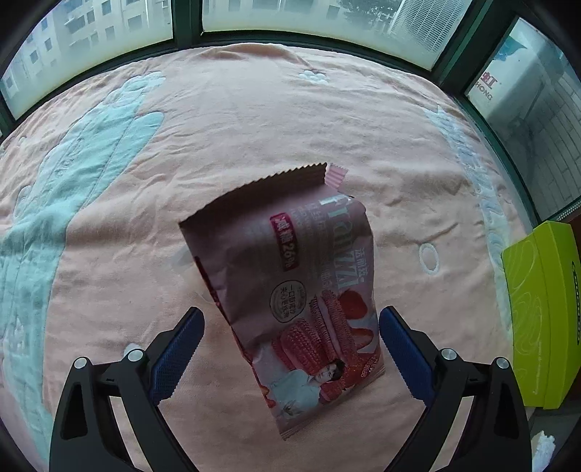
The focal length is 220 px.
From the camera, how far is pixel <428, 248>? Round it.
17 cm

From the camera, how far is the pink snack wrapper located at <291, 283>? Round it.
8 cm

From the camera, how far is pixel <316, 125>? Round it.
20 cm

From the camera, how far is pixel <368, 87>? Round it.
26 cm

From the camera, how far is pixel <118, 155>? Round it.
16 cm

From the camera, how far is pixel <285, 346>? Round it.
9 cm

